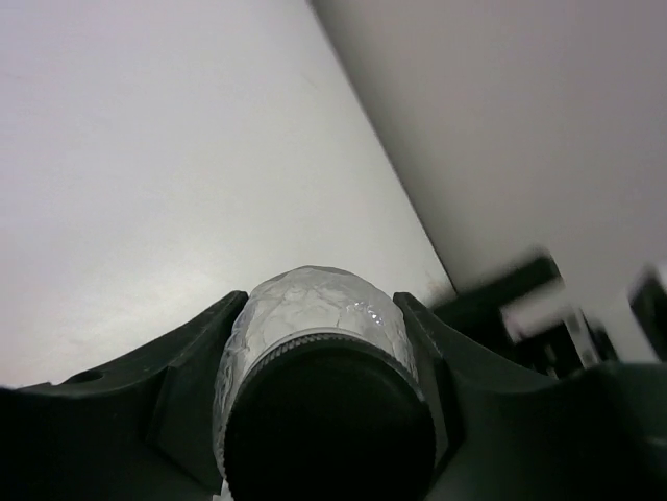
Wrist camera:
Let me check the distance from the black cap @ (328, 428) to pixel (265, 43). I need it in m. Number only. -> 0.707
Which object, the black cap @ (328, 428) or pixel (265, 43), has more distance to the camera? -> pixel (265, 43)
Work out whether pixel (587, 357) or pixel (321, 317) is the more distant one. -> pixel (587, 357)
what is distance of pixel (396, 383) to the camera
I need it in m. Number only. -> 0.087
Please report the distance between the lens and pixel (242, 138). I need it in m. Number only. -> 0.582
